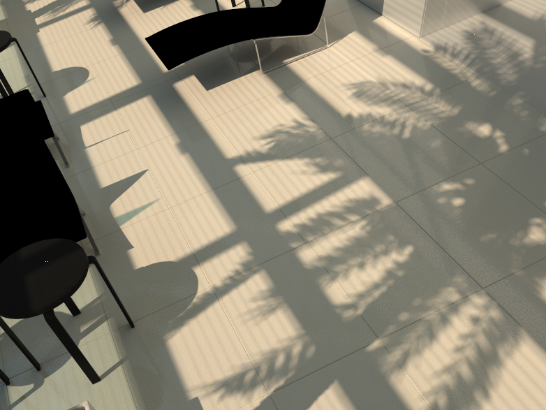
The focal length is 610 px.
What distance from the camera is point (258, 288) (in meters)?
4.55

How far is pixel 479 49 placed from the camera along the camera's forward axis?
6.54 metres

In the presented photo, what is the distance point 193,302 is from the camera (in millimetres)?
4565

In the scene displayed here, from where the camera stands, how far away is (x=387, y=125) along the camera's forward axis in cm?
584

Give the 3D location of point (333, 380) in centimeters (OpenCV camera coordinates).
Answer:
(39, 112, 379)

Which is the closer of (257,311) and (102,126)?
(257,311)

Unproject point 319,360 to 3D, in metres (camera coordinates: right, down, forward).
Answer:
(0.31, 1.03, 3.93)

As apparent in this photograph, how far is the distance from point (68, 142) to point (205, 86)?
1.61 meters

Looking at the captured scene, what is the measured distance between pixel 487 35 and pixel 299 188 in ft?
9.57

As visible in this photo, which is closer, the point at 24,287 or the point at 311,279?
the point at 24,287

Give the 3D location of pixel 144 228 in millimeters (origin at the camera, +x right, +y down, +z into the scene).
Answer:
(-1116, 212, 5365)

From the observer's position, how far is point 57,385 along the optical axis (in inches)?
165

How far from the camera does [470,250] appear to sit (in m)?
4.43

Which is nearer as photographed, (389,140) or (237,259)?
(237,259)

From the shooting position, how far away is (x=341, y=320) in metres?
4.16

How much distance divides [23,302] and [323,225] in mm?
2332

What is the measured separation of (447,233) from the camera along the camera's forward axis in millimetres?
4606

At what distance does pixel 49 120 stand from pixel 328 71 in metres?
3.19

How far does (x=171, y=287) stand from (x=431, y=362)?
6.84 ft

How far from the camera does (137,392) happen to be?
13.2ft

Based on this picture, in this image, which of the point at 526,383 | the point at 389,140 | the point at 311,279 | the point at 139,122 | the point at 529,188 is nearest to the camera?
the point at 526,383

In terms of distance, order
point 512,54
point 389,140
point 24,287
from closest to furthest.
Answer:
point 24,287, point 389,140, point 512,54

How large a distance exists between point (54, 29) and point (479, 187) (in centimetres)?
681
